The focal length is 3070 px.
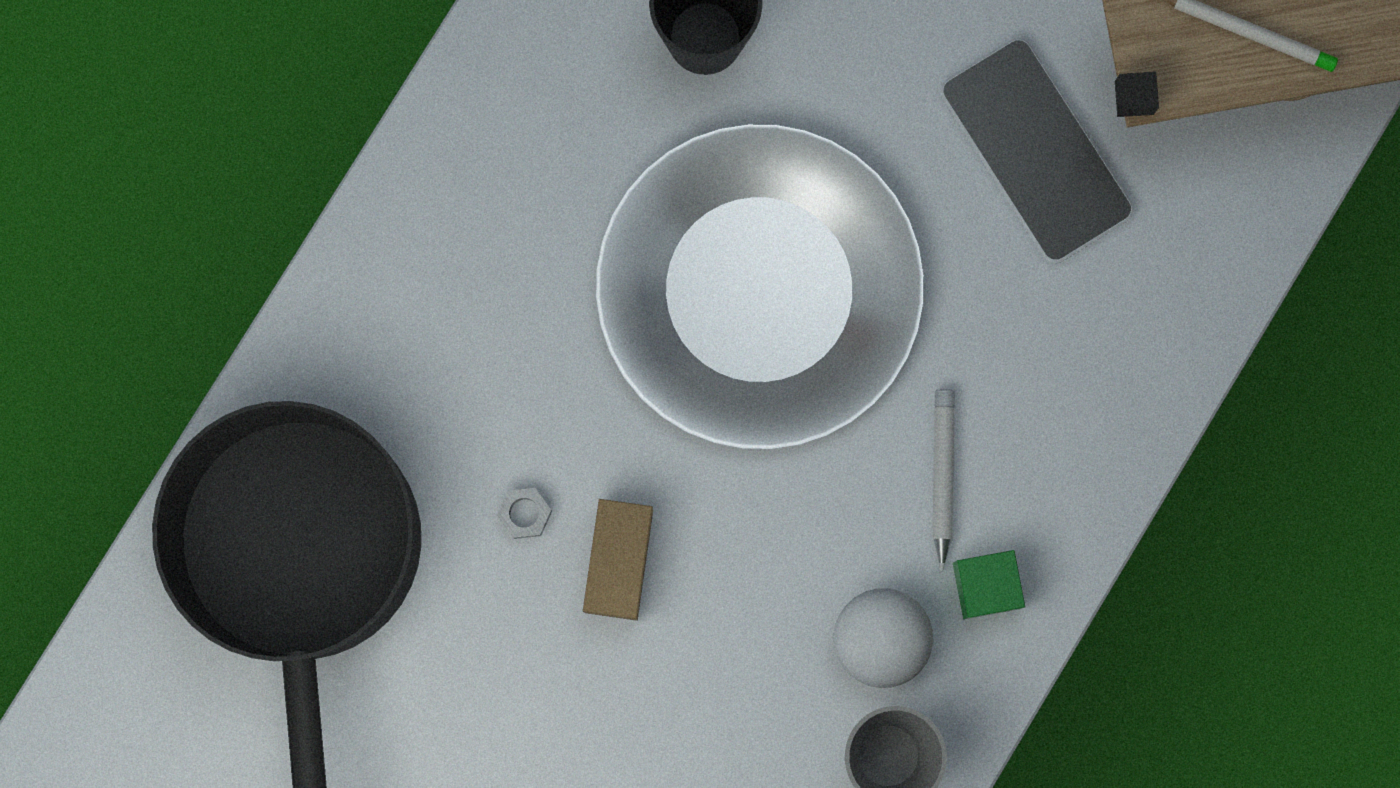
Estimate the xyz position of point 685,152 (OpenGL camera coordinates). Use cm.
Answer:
(-1.0, 16.5, -209.9)

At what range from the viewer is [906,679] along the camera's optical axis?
2037 millimetres

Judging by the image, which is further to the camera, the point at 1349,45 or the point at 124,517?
the point at 124,517

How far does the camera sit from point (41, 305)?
2.798 meters

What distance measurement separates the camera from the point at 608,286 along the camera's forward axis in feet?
6.857

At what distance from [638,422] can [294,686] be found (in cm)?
30.1

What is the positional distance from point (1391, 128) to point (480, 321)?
107.9 centimetres

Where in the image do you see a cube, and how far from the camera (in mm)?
(988, 584), 2049 mm

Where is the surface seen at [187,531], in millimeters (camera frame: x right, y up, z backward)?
(-349, -94, -2087)

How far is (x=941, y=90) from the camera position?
211.7 centimetres

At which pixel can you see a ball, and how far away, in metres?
[883, 638], 2.018 metres

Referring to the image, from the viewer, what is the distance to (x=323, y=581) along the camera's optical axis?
2.083m

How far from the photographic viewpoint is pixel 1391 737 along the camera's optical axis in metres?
2.760

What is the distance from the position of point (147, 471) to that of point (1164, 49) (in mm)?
1149

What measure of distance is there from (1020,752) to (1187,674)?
0.167 m

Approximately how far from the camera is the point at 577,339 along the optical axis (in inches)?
82.88

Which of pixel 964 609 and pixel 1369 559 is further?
pixel 1369 559

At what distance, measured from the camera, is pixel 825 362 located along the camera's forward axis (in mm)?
2098
